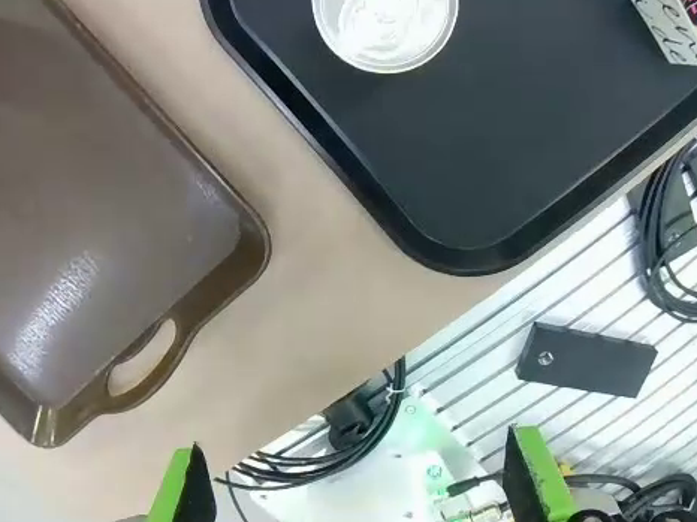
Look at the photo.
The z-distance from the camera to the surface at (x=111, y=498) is 435 mm.
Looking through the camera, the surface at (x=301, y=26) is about 294 mm away.
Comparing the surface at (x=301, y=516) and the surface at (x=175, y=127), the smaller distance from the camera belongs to the surface at (x=175, y=127).
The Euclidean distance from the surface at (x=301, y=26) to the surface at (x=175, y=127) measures 97 mm.
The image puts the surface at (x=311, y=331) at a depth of 368 mm.
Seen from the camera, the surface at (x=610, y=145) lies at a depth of 313 mm.
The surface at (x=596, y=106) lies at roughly 305 mm from the camera.
